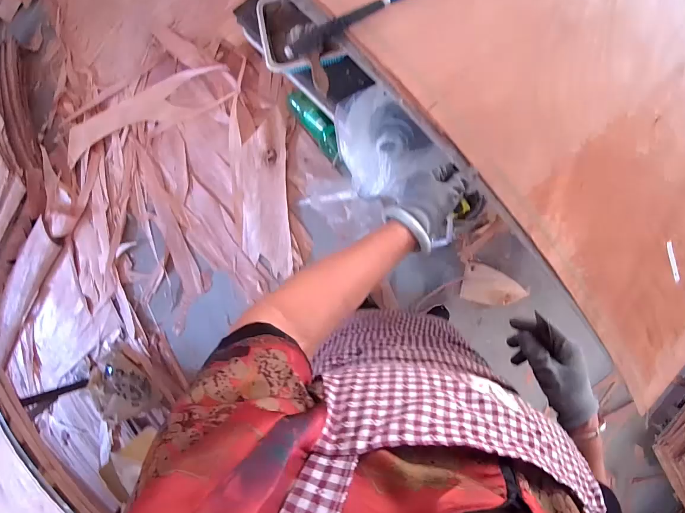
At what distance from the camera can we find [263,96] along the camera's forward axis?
4.020 feet

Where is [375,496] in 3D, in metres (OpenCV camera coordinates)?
(0.013, 0.133, 0.171)

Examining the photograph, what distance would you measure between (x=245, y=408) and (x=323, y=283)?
0.172 meters

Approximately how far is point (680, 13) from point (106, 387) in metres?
2.201

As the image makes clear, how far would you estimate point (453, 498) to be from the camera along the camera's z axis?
14.8cm

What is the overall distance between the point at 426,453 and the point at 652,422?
1876 mm

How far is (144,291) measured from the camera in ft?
4.557

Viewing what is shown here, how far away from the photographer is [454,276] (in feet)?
4.080

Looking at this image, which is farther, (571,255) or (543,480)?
(571,255)

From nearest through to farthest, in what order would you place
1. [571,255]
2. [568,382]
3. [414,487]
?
[414,487] < [568,382] < [571,255]

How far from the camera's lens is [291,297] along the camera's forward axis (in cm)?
32.2

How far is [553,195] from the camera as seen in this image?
432mm

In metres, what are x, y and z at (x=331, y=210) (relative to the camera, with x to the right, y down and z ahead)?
(-0.021, -0.083, 0.657)

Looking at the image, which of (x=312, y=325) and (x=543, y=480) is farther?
(x=312, y=325)

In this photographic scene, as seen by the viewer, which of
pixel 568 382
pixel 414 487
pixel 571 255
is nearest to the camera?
pixel 414 487

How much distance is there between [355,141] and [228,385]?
47.6 centimetres

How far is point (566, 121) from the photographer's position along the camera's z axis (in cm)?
41.9

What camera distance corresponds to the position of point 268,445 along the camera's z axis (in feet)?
0.514

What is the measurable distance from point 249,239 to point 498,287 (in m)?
0.914

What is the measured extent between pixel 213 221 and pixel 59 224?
0.913m

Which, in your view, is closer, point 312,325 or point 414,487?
point 414,487

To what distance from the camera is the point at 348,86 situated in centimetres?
60.6

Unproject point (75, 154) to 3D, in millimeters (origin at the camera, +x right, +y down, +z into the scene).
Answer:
(-1308, -465, 1364)
